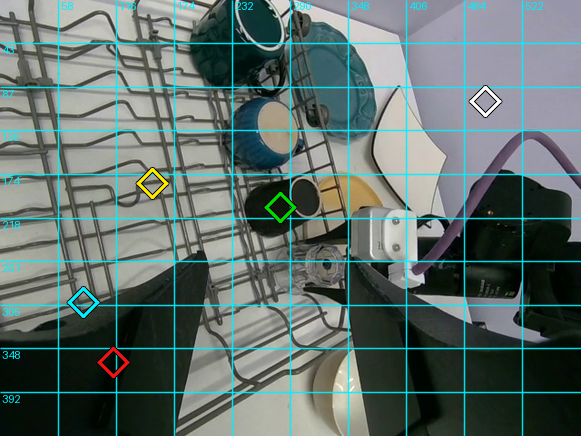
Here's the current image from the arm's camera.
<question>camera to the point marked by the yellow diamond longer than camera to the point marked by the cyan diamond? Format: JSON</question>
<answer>{"value": true}</answer>
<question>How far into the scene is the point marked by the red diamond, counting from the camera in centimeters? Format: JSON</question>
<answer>{"value_cm": 7.4}</answer>
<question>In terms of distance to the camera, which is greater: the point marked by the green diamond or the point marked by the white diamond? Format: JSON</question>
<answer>{"value": "point marked by the white diamond"}</answer>
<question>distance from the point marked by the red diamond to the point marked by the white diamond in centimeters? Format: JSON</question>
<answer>{"value_cm": 86.8}</answer>
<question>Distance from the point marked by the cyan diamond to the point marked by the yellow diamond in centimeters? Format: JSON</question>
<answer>{"value_cm": 13.6}</answer>
